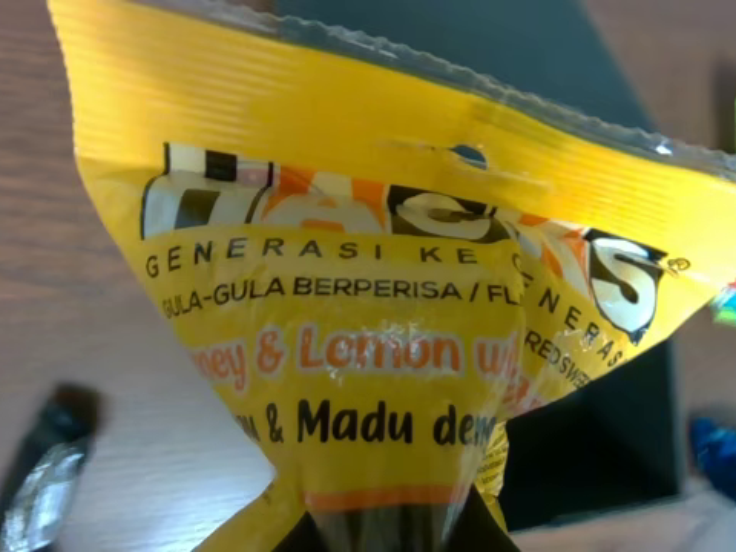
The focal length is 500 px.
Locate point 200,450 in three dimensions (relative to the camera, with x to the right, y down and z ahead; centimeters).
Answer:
(-8.7, 9.0, 26.2)

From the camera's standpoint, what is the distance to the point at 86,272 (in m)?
0.256

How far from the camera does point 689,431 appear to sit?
340 millimetres

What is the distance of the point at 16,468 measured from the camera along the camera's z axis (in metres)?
0.242

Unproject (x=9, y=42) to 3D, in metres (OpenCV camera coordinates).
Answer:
(-0.178, -0.116, 0.255)

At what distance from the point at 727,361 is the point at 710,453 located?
0.078m

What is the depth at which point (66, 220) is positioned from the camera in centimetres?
25.6

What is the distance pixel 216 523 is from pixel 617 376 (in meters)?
0.237

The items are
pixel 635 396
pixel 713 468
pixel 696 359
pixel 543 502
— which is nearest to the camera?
pixel 543 502

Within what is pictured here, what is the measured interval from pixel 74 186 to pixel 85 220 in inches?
0.70

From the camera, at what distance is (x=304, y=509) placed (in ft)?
0.206

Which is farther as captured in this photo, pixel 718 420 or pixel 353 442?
pixel 718 420

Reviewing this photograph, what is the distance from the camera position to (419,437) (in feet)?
0.206

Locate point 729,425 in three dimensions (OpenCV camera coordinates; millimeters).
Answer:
(268, 111, 352)

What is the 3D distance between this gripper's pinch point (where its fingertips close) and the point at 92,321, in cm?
21.4

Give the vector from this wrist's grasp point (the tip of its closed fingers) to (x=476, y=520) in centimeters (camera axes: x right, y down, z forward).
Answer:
(0.9, -0.4, -3.5)

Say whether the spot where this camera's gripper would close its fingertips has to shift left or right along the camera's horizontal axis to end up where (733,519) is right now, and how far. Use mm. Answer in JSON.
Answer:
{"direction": "right", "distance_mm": 263}

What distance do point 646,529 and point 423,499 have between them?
1.155 ft

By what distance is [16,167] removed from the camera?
252 mm

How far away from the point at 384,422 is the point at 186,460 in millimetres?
232

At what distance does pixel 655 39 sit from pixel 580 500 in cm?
33.5

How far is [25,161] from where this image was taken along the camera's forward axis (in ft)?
0.830

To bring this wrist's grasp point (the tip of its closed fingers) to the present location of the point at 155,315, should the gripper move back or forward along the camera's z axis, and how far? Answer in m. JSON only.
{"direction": "forward", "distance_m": 0.167}

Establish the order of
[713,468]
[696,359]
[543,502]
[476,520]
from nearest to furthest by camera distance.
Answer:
[476,520] → [543,502] → [713,468] → [696,359]

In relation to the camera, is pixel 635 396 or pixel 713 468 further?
pixel 713 468

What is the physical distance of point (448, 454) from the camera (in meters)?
0.063

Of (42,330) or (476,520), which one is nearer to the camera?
(476,520)
